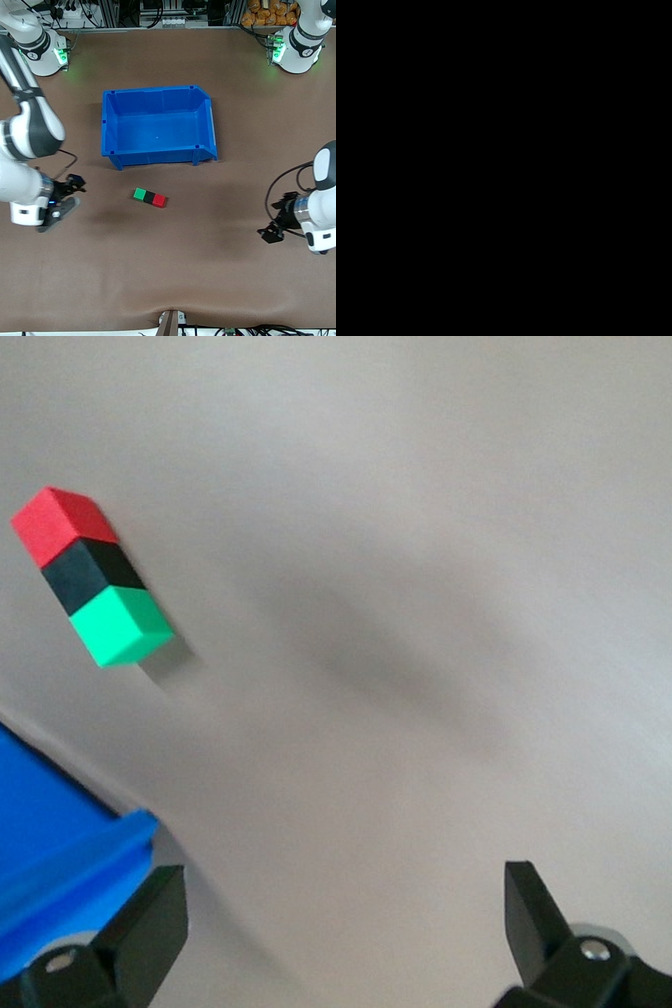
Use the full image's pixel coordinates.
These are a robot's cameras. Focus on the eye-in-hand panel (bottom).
My fingers vs the red cube @ (57, 521): how far apart, left to right (centimeters)? left by 17.5 centimeters
My fingers vs the blue bin @ (14, 856): how far apart, left to right (centimeters)? left by 18.3 centimeters
